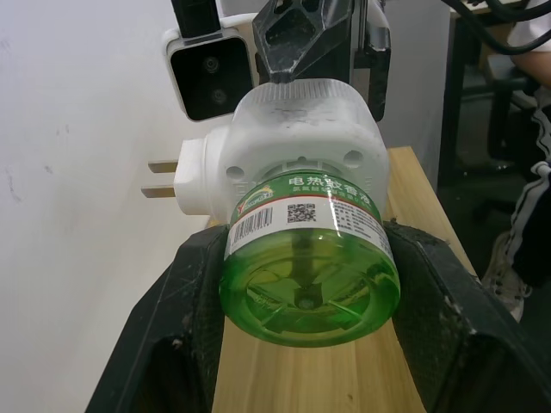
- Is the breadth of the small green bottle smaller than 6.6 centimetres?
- Yes
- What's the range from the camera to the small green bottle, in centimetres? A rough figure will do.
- 8 centimetres
